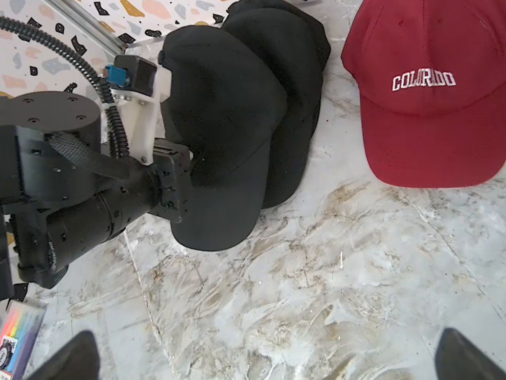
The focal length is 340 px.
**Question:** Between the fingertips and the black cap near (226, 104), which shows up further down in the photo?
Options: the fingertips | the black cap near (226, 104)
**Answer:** the fingertips

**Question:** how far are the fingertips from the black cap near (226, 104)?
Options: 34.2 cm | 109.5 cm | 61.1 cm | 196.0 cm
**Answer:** 34.2 cm

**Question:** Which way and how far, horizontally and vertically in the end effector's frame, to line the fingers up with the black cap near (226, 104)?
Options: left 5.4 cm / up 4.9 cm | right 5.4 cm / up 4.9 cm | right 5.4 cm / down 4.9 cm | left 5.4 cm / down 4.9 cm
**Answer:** left 5.4 cm / down 4.9 cm

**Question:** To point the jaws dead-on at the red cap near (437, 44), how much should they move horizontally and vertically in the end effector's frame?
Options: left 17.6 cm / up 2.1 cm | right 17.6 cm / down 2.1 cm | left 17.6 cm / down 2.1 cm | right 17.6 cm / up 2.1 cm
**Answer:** right 17.6 cm / up 2.1 cm

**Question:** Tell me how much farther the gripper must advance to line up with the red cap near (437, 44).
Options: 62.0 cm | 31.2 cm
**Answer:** 31.2 cm

